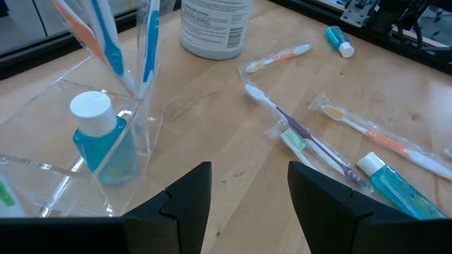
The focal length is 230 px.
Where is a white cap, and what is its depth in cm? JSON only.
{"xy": [92, 106], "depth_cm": 14.2}
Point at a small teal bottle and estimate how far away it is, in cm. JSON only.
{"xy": [393, 186], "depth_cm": 23.8}
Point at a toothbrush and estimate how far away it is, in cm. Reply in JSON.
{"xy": [422, 161], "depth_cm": 28.8}
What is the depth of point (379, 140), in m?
0.302
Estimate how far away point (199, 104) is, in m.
0.290
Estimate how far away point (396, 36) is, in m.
0.515
